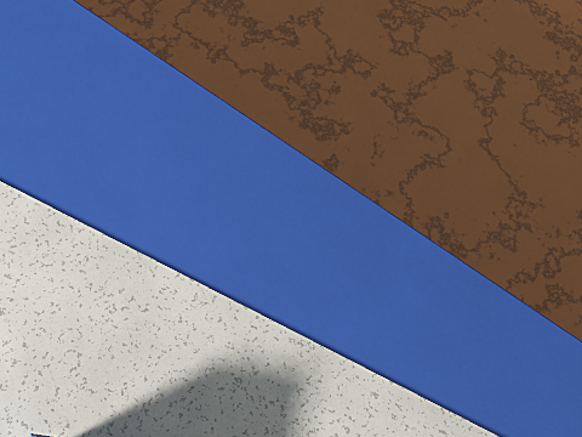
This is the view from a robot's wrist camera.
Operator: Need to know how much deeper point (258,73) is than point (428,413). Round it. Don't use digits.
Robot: One hundred twelve centimetres.
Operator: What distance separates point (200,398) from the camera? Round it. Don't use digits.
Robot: Twenty-seven centimetres.
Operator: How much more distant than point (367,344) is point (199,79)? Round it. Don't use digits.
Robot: One hundred eight centimetres.
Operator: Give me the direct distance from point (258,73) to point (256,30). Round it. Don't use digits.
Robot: Eleven centimetres.
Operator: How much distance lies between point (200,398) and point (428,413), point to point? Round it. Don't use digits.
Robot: Ten centimetres.
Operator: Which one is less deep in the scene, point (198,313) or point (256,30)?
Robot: Point (198,313).
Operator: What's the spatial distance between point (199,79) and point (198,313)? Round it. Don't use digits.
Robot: One hundred fifteen centimetres.
